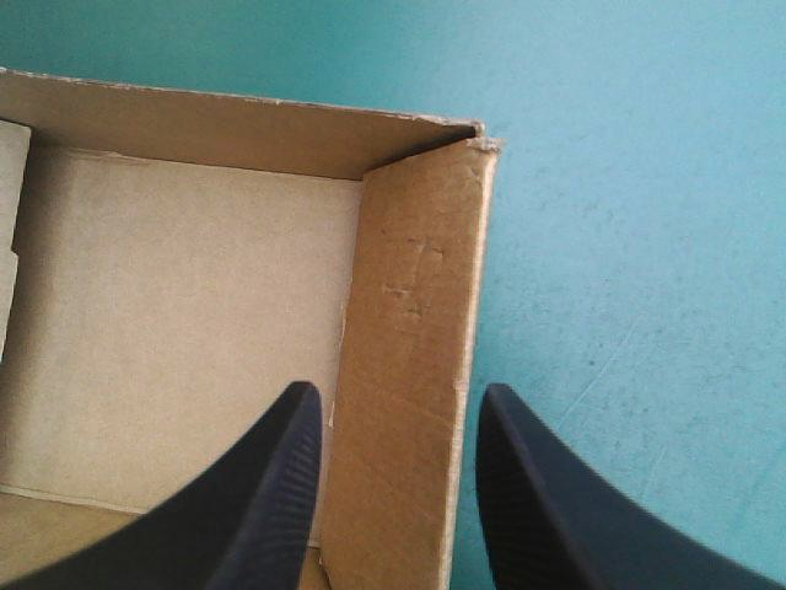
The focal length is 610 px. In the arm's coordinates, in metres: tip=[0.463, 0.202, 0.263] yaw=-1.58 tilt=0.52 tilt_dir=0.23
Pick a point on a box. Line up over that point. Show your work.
Box: pixel (219, 248)
Spot straight below the gripper: (425, 399)
Gap right in the picture ≈ -0.110 m
Gap up in the picture ≈ 0.065 m
Picture right, in the arm's axes = (cos(yaw), sin(yaw)) = (cos(-1.58), sin(-1.58)) = (-0.009, -1.000)
Picture up, in the arm's axes = (-sin(yaw), cos(yaw)) = (1.000, -0.009)
Move = gap right · picture right + gap up · picture up = -0.110 · (-0.009, -1.000) + 0.065 · (1.000, -0.009) = (0.066, 0.109) m
Goal = tip + move = (0.463, 0.202) + (0.066, 0.109) = (0.529, 0.311) m
Length of the move = √(0.066² + 0.109²) = 0.127 m
Lined up already (within 0.02 m)? 0.127 ≥ 0.02, so no
